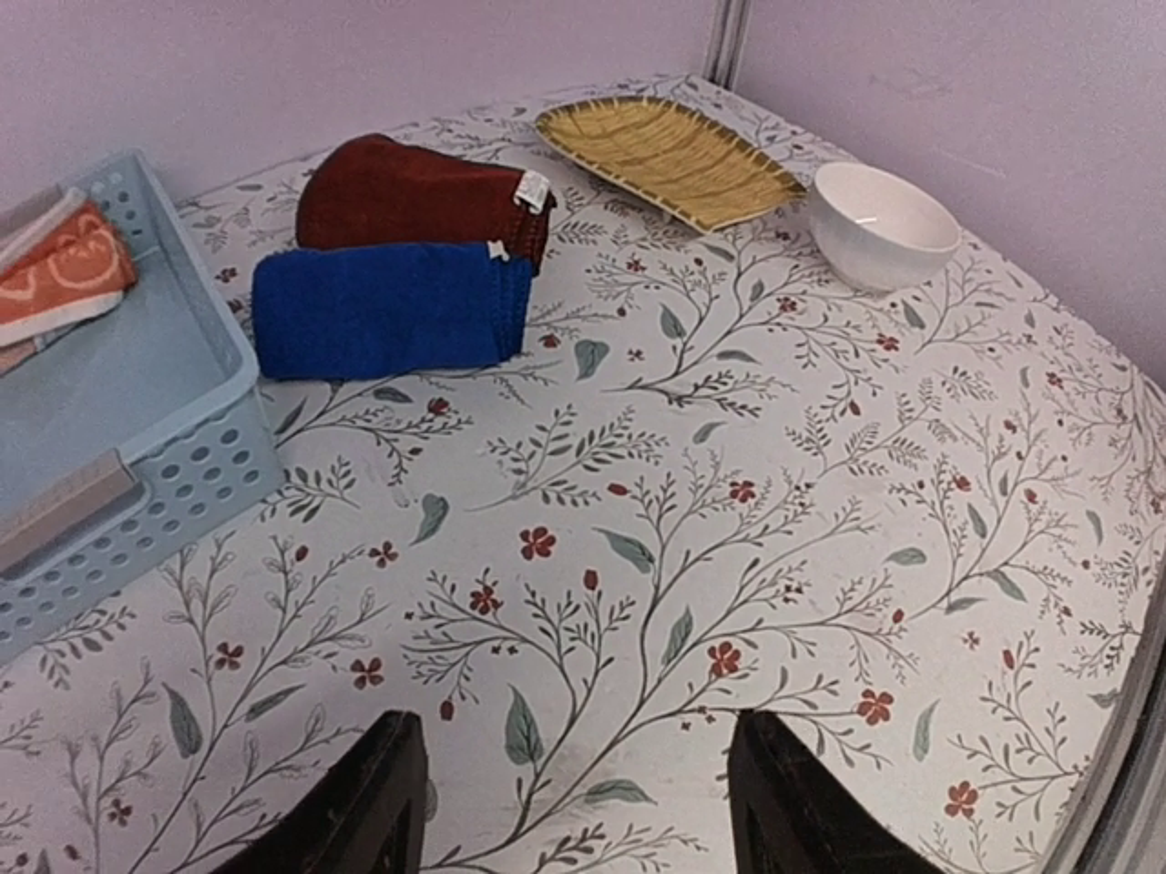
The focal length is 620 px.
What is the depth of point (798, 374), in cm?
35.5
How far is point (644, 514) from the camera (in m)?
0.286
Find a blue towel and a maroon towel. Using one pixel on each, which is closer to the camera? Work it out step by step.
Blue towel: at (370, 310), depth ≈ 29.2 cm
Maroon towel: at (378, 192), depth ≈ 34.1 cm
Compare the depths: 29.2 < 34.1
Answer: blue towel
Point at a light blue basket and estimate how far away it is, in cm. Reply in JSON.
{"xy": [192, 454], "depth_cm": 21.1}
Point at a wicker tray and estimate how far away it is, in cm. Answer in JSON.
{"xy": [653, 146], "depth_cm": 51.4}
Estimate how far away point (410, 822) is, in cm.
8.7
